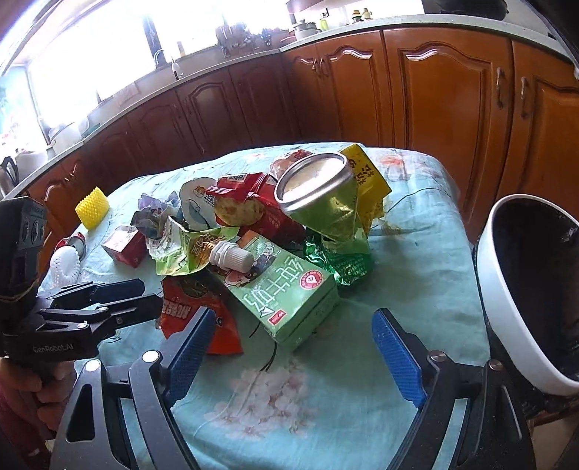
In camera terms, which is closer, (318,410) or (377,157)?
(318,410)

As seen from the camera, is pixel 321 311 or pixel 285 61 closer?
pixel 321 311

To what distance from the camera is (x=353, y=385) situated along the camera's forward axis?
105 millimetres

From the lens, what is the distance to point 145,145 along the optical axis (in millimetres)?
1175

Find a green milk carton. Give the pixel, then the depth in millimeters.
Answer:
(284, 294), 128 millimeters

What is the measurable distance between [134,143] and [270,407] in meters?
1.58

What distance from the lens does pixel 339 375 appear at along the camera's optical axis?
0.11m

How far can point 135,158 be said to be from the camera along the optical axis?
3.891 ft

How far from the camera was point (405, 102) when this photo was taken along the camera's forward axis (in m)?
0.63

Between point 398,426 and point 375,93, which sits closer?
point 398,426

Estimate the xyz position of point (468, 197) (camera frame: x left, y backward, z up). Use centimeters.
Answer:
(-58.3, -57.0, 13.4)

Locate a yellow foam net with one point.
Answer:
(92,207)

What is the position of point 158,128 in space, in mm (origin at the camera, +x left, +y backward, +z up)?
(826, -1160, 686)

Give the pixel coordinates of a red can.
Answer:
(72, 241)

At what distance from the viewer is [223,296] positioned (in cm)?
17.3

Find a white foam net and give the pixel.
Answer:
(66, 268)

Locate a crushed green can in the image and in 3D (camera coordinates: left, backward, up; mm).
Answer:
[325,201], at (-18, -112, 17)

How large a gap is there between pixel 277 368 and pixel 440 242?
0.16 metres

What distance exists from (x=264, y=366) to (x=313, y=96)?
4.436ft

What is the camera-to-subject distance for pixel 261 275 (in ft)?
0.48

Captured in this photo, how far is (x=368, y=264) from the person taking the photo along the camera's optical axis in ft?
0.47

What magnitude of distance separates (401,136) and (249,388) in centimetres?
90.9
